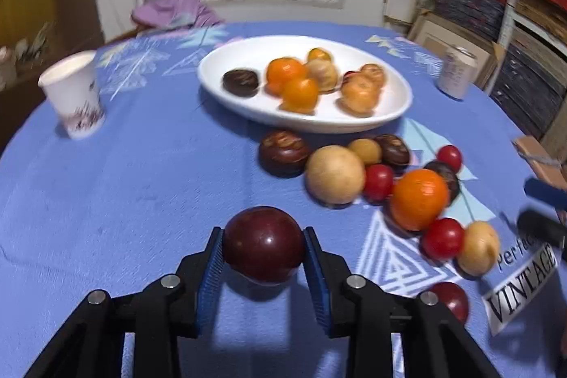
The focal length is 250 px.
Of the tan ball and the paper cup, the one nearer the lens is the tan ball.
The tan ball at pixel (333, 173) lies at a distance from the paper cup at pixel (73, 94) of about 26.0 cm.
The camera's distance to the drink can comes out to 30.3 cm.
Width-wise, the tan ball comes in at 4.5 cm.
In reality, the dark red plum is 3.7 cm wide.
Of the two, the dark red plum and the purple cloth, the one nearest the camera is the dark red plum.
